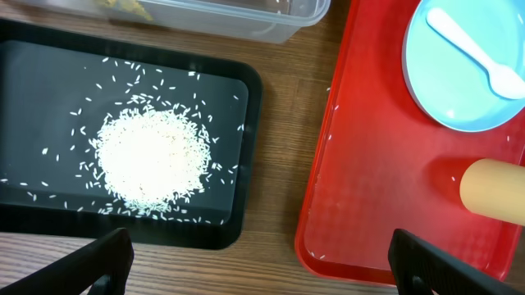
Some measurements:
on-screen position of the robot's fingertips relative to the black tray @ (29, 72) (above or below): below
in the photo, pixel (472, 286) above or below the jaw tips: below
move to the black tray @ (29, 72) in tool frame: 230mm to the left, 25mm up, 195mm forward
